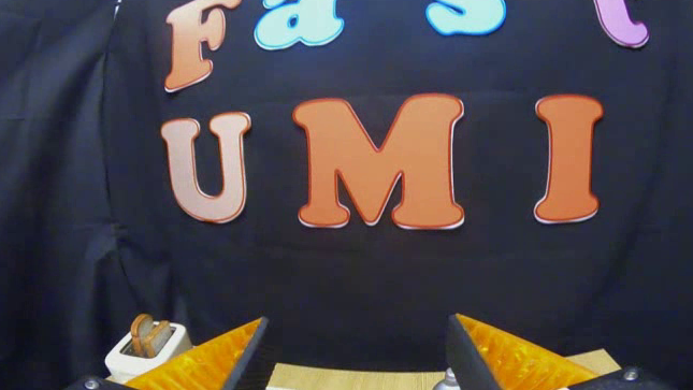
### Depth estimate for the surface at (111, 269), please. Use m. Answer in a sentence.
In this image, the depth of the surface at (111, 269) is roughly 0.910 m.

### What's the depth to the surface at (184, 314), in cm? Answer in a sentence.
Relative to the camera, the surface at (184, 314) sits at a depth of 97.2 cm.

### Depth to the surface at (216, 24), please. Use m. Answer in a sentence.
The surface at (216, 24) is at a depth of 0.756 m.

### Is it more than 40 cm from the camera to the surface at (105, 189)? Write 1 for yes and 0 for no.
1

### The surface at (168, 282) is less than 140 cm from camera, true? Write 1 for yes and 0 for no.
1

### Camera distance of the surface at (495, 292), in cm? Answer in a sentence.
Looking through the camera, the surface at (495, 292) is about 66.9 cm away.

